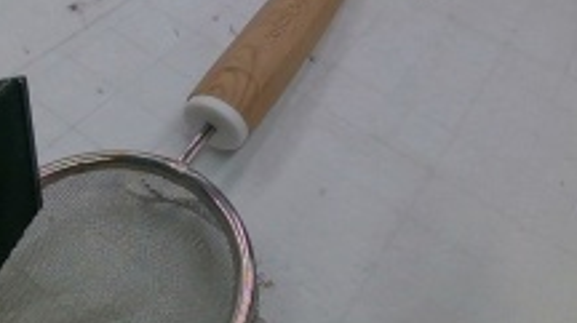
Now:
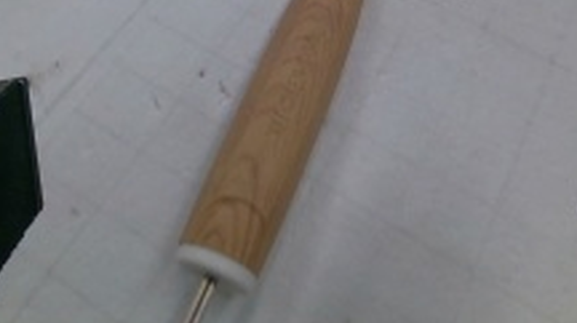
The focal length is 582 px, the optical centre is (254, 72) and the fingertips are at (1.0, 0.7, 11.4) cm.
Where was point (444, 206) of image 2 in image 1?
[411, 126]
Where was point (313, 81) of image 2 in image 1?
[307, 13]
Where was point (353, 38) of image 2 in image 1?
[341, 7]
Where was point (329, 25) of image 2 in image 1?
out of view
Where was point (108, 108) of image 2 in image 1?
[137, 30]
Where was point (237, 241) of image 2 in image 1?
[236, 95]
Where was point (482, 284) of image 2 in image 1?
[440, 180]
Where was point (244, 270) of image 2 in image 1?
[239, 118]
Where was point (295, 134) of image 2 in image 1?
[288, 41]
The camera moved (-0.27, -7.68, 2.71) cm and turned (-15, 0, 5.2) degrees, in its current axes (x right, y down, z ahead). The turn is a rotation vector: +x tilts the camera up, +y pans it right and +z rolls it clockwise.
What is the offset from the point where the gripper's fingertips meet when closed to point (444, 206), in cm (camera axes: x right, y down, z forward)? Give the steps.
In image 1: (411, 126)
Lens distortion: small
Without the rotation = (411, 126) rotated by (15, 0, -5.2) degrees = (410, -42)
Shift in y = -42 - 206 = -248 px
Pixels from centre = -42 - 72 = -114 px
Depth = (focal length * move down - pixels from centre * move ahead) / shift = (582 * (-7.68) - (-114) * 2.71) / (-248) = (-4469.76 - (-308.94)) / (-248) = -4160.82 / (-248) = 16.8 cm
Right of the camera = (x - centre x) * depth / focal length = (444 - 254) * 16.8 / 582 = 5.5 cm
Down from the camera = (y - centre y) * depth / focal length = (206 - 72) * 16.8 / 582 = 3.9 cm
From the fingertips = (right, down, depth) - fingertips = (5.5, 3.9, 16.8) - (1.0, 0.7, 11.4) = (4.5, 3.2, 5.4) cm
Between the fingers? no
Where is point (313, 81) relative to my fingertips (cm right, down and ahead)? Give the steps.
In image 1: (307, 13)
Lens distortion: small
Without the rotation = (307, 13) rotated by (15, 0, -5.2) degrees = (297, -154)
Shift in y = -154 - 81 = -235 px
Pixels from centre = -154 - 72 = -226 px
Depth = (focal length * move down - pixels from centre * move ahead) / shift = (582 * (-7.68) - (-226) * 2.71) / (-235) = (-4469.76 - (-612.46)) / (-235) = -3857.3 / (-235) = 16.4 cm
Right of the camera = (x - centre x) * depth / focal length = (313 - 254) * 16.4 / 582 = 1.7 cm
Down from the camera = (y - centre y) * depth / focal length = (81 - 72) * 16.4 / 582 = 0.3 cm
From the fingertips = (right, down, depth) - fingertips = (1.7, 0.3, 16.4) - (1.0, 0.7, 11.4) = (0.7, -0.4, 5.0) cm
Between the fingers? no
